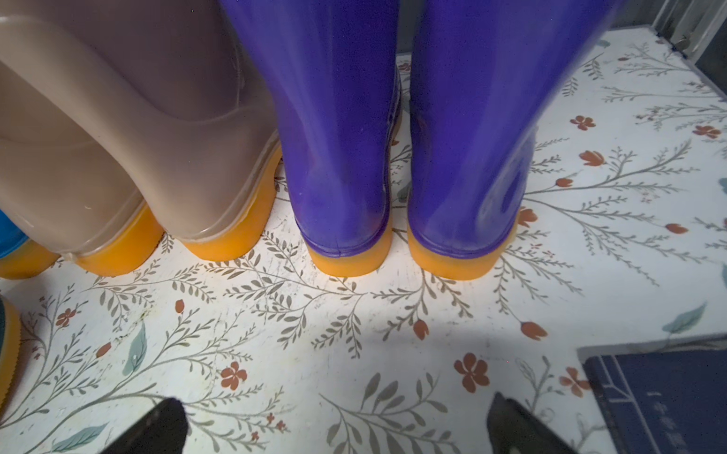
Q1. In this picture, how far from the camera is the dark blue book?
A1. ~13.2 cm

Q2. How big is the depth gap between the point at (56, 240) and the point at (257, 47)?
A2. ~8.2 cm

